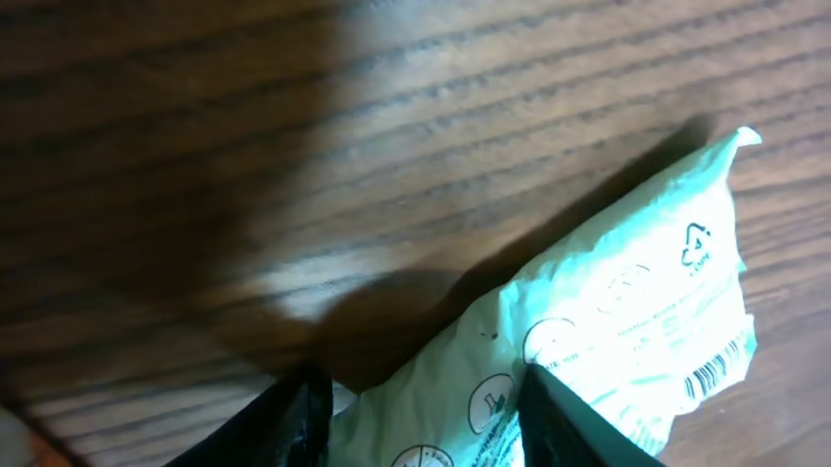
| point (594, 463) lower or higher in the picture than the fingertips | lower |
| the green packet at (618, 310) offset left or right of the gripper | right by 4.6 cm |
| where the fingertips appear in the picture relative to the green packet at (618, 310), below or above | below |
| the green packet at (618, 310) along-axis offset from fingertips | 0.6 cm |
